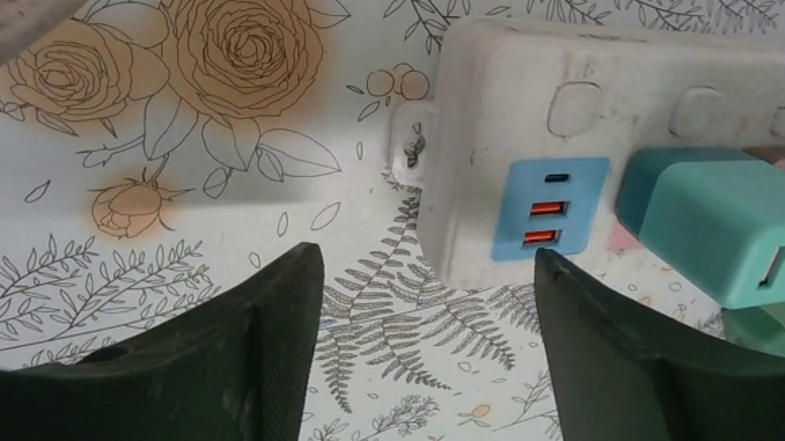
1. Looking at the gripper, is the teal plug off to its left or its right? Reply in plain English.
Confirmed: right.
